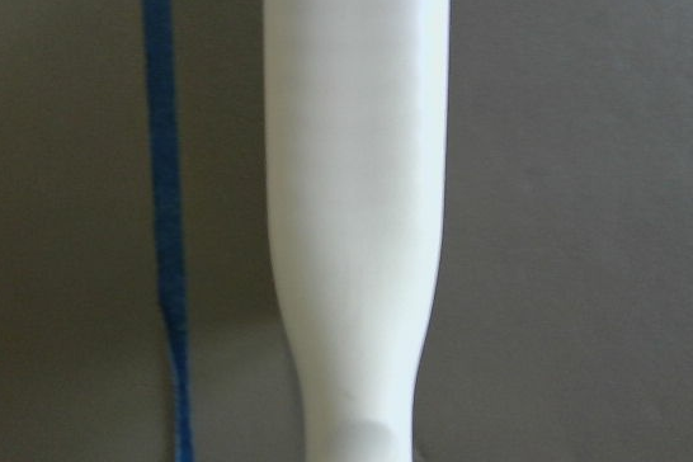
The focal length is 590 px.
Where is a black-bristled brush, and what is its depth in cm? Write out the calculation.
Location: (353, 147)
Edge pixels: (267, 197), (443, 197)
Size in the image = 443 - 267 = 176 px
Actual size ≈ 3.2 cm
Depth = focal length * actual size / size in the image = 590 * 3.2 / 176 = 10.7 cm
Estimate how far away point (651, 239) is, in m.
0.175
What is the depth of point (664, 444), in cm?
17.8
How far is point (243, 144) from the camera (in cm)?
19.1
